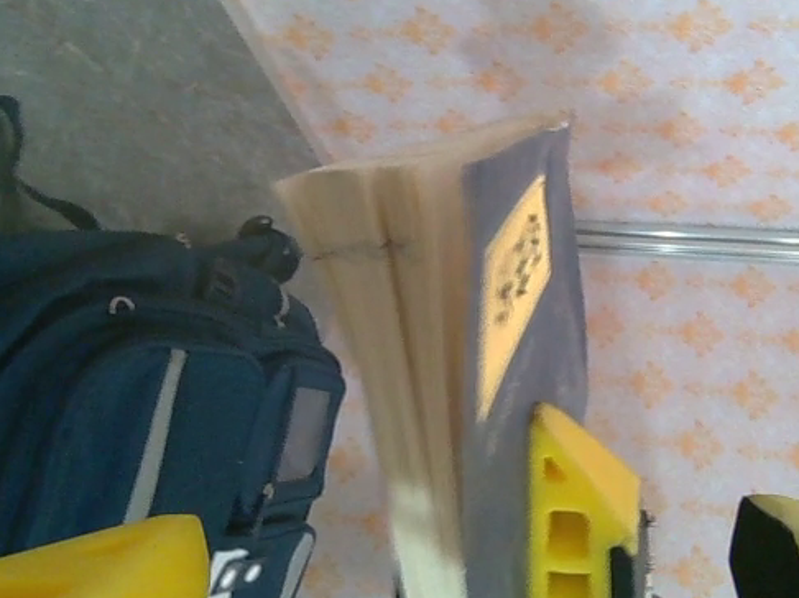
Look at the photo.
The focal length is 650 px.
Sweeping your gaze up the frame from its lower edge, which would you notice first, the book located at <439, 242> or the dark strap located at <9, 105>?
=> the book
If the gripper is at the image centre, which way, right or left, must it move in the image to get away from the dark strap located at <9, 105>?
=> right
If the book located at <439, 242> were pushed straight away from the dark strap located at <9, 105>, which way would it move from the camera's view, left or right?
=> right
If the rule is 'grab the dark strap located at <9, 105> unless it is farther from the camera than the book located at <439, 242>', should the dark strap located at <9, 105> be grabbed?
=> no
